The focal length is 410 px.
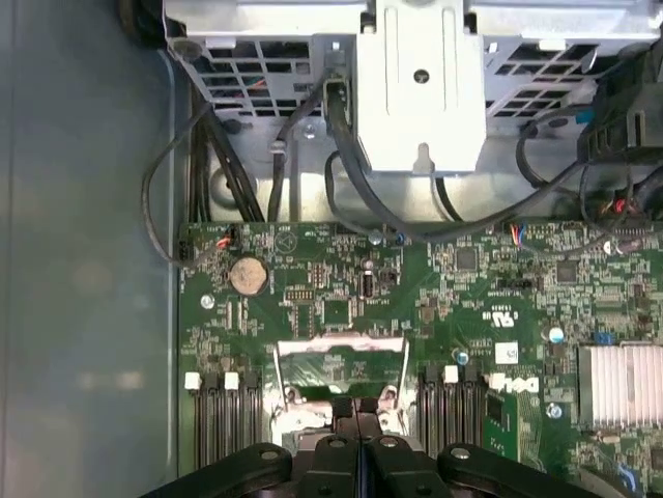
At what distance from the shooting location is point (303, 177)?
248 mm

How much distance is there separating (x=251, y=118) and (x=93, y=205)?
12.1cm

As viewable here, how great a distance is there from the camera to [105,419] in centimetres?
15.6

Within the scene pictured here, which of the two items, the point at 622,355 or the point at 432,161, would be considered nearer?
the point at 432,161

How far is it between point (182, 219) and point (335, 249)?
0.091 m

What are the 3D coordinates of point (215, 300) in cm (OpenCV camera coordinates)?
(-6.3, 2.6, 23.0)

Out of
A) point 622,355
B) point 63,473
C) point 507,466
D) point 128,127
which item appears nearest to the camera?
point 507,466

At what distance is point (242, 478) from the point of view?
0.093 metres

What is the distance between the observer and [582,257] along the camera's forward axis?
0.769 feet

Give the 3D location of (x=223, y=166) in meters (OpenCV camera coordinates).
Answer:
(-0.062, -0.051, 0.240)

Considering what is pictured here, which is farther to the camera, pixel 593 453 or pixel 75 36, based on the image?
pixel 593 453

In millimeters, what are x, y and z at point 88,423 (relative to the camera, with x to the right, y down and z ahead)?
(-85, 60, 144)

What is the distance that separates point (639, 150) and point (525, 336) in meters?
0.112

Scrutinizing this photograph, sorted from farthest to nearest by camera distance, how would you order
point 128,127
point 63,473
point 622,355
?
point 622,355, point 128,127, point 63,473

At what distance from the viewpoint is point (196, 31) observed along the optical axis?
0.155 m

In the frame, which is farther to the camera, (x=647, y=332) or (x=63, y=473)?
(x=647, y=332)

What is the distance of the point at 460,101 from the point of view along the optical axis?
153 millimetres

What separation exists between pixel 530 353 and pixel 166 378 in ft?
0.663

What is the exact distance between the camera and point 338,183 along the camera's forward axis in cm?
24.8

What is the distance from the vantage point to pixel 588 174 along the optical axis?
0.235 meters

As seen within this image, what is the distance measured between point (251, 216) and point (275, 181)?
0.026 metres

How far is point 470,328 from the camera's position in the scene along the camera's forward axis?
0.760ft

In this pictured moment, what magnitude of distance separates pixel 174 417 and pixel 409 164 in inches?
7.21
